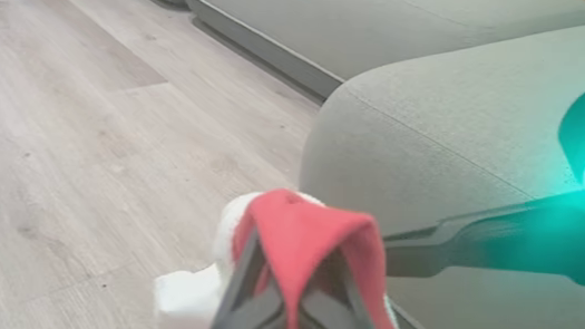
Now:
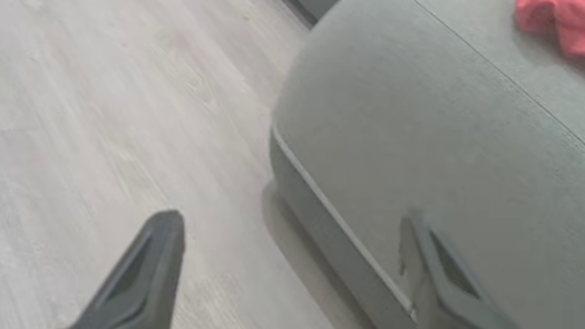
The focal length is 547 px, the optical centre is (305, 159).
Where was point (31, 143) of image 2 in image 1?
[132, 274]
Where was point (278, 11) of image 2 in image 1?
[307, 110]
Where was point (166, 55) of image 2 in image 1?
[221, 178]
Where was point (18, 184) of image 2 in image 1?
[127, 306]
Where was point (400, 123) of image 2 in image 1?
[374, 193]
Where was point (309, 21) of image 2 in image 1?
hidden
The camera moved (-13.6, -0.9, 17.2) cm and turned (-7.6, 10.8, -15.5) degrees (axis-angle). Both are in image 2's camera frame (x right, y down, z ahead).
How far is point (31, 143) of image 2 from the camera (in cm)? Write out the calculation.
Same point in image 1: (132, 274)
Lens distortion: small
Without the rotation = (132, 274) rotated by (7.6, -10.8, 15.5) degrees = (-3, 139)
Shift in x = -3 - 31 = -34 px
Pixels from centre = -3 - 305 = -308 px
Depth = (focal length · move right - pixels from centre · move ahead) / shift = (547 · (-13.6) - (-308) · 17.2) / (-34) = (-7439.2 - (-5297.6)) / (-34) = -2141.6 / (-34) = 63.0 cm
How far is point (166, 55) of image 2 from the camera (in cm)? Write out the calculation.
Same point in image 1: (221, 178)
Lens distortion: small
Without the rotation = (221, 178) rotated by (7.6, -10.8, 15.5) degrees = (119, 66)
Shift in x = 119 - 166 = -47 px
Pixels from centre = 119 - 305 = -186 px
Depth = (focal length · move right - pixels from centre · move ahead) / shift = (547 · (-13.6) - (-186) · 17.2) / (-47) = (-7439.2 - (-3199.2)) / (-47) = -4240 / (-47) = 90.2 cm
